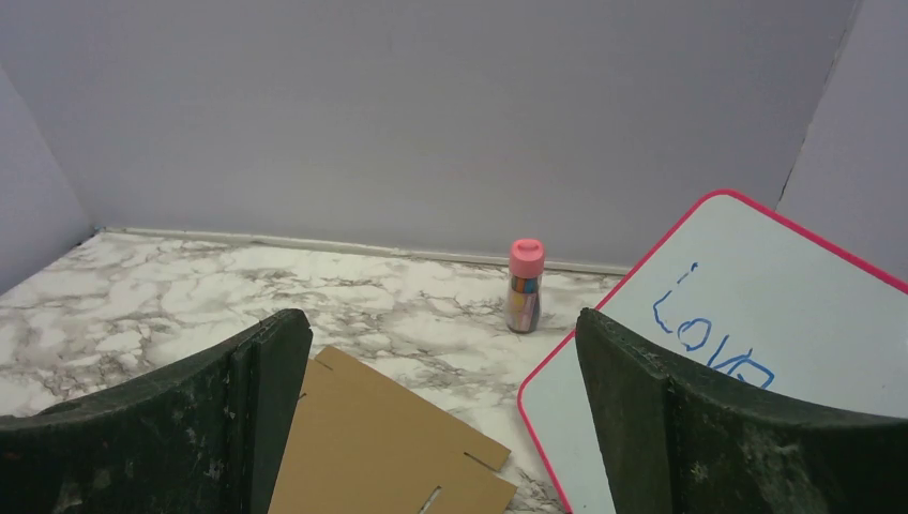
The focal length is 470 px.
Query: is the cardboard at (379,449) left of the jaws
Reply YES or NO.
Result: YES
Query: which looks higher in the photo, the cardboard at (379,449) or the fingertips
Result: the fingertips
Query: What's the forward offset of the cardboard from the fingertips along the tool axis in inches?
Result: 3.1 in
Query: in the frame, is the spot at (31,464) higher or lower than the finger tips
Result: lower
